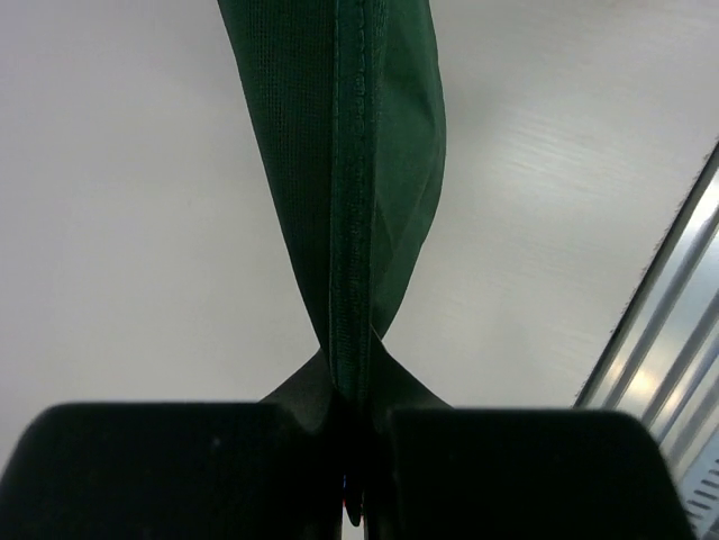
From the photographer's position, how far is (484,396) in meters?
0.370

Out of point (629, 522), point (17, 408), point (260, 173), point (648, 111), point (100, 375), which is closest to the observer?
point (629, 522)

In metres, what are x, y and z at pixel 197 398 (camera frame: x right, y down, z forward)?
(-0.165, 0.127, 0.442)

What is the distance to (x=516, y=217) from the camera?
0.322 metres

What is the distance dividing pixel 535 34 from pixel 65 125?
38.7 cm

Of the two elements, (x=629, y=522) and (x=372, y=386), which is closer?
(x=629, y=522)

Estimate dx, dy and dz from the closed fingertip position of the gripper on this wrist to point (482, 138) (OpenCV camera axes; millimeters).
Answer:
(90, -113, 162)

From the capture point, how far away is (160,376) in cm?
44.4

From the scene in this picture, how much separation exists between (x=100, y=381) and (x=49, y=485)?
0.515 m

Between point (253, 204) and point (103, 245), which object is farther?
point (103, 245)

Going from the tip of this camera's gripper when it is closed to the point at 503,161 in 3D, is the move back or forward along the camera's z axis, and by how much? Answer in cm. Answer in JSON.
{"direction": "forward", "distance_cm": 16.3}

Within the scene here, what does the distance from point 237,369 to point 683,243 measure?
0.377 metres

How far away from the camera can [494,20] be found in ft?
0.945

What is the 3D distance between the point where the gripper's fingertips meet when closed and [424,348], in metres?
0.232

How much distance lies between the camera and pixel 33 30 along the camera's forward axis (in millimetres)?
364

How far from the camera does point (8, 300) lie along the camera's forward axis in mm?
461

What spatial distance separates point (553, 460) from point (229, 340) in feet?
1.335

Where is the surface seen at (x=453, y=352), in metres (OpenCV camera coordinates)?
(0.077, 0.066, 0.365)

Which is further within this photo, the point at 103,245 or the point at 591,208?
the point at 103,245

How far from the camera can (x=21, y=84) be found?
381 mm

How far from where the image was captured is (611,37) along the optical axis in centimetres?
27.7

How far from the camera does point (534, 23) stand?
0.284 meters

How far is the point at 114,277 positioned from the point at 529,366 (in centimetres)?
38.5

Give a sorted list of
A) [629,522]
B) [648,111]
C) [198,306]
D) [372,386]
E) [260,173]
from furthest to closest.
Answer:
[198,306] → [260,173] → [648,111] → [372,386] → [629,522]

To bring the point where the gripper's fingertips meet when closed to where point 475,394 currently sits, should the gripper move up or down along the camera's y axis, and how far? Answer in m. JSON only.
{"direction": "down", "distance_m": 0.084}

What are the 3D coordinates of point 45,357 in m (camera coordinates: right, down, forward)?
(-0.342, 0.092, 0.473)

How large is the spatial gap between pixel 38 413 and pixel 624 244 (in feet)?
2.027
